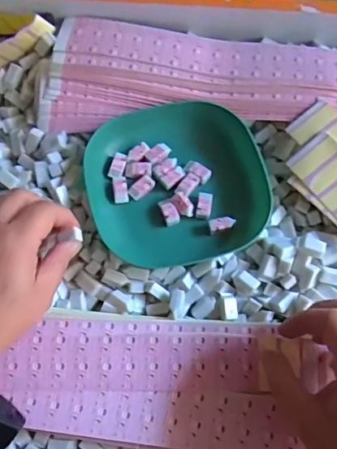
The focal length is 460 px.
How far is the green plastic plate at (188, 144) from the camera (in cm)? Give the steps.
Edge pixels: (84, 184), (270, 184)
Actual size ≈ 15.1 cm
Apparent size = 270 - 84 = 186 px
Depth = focal length · actual size / apparent size = 460 · 15.1 / 186 = 37.3 cm
